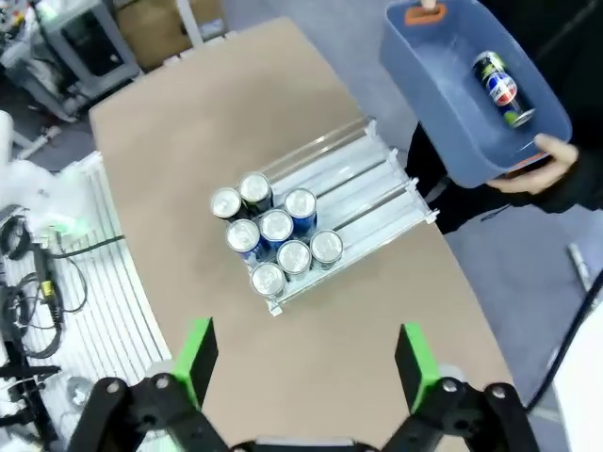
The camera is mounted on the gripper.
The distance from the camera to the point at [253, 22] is 184.0cm.
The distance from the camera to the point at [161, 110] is 73.1cm.
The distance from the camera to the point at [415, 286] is 63.6cm.
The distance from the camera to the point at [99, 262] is 78.9cm.
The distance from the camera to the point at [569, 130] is 35.0cm.
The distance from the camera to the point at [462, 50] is 45.5cm.
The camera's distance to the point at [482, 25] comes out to 39.9cm.
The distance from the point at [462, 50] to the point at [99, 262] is 94.4cm.
